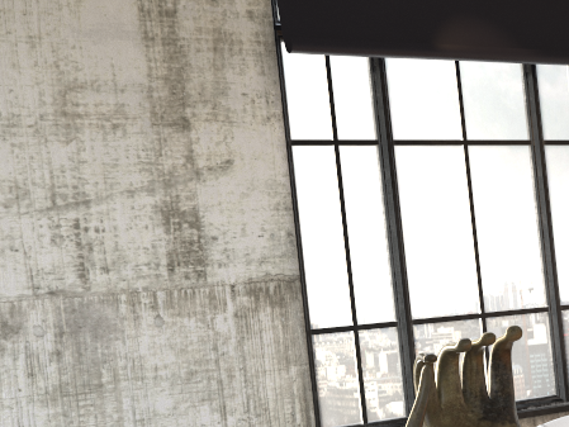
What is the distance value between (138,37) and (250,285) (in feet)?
4.44

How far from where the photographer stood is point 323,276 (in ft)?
20.3

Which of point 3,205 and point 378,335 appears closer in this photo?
point 3,205

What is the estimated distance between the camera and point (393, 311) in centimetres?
635

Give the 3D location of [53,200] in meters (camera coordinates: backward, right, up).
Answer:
(-5.47, -1.09, 0.05)

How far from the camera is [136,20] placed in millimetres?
5804

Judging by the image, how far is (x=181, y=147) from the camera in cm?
580

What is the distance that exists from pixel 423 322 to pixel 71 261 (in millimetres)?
2098

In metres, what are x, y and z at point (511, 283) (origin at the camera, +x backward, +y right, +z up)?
(-6.76, 1.38, -0.42)

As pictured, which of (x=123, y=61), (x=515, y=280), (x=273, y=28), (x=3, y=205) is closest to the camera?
(x=3, y=205)

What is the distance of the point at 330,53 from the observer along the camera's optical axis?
6.17 meters

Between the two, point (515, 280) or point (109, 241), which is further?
point (515, 280)

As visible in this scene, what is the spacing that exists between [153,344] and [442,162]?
2137 millimetres

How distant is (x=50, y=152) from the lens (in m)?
5.50

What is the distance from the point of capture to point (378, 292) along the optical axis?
633 cm

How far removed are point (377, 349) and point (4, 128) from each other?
7.58ft

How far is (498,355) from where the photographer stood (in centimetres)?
589

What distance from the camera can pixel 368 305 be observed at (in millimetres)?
6281

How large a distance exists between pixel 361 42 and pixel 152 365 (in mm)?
2108

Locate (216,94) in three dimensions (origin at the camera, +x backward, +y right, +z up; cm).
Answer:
(-594, -35, 60)

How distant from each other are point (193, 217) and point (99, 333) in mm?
775

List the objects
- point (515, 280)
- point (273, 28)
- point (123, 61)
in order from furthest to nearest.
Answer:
point (515, 280), point (273, 28), point (123, 61)

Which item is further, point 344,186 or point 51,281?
point 344,186
